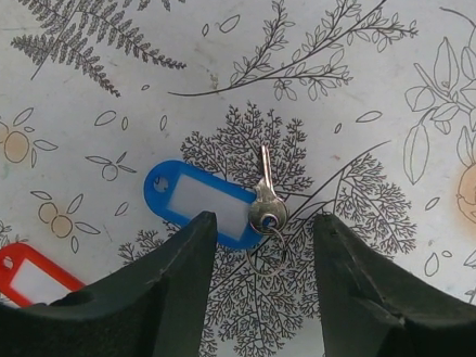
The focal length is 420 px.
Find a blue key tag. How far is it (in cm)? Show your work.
Location: (179, 190)
Opposite edges: (145, 178), (247, 222)
Span in pixels = √((247 - 145)² + (222 - 178)²) = 111 px
Physical span ≈ 4.2 cm
Distance = focal length · physical span / span in pixels = 420 · 4.2 / 111 = 15.9 cm
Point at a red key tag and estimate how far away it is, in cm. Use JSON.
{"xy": [25, 275], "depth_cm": 17.2}
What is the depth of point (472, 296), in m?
0.15
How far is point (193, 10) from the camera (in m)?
0.15
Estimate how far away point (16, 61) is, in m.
0.17
